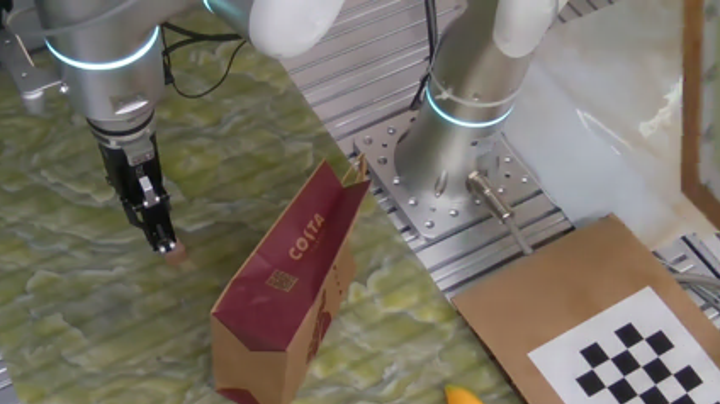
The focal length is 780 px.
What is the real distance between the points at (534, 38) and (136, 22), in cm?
53.4
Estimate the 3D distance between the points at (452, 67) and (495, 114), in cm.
9.8
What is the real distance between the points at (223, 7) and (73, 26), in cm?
12.3
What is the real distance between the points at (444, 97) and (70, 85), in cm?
54.9
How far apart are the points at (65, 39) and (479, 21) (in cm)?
52.1
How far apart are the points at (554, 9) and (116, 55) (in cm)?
54.8
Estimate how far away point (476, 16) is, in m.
0.94
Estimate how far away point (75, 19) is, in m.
0.63
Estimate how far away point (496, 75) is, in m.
1.00
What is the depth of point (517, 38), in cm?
93.7
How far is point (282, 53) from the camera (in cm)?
65.2
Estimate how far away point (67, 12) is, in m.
0.63
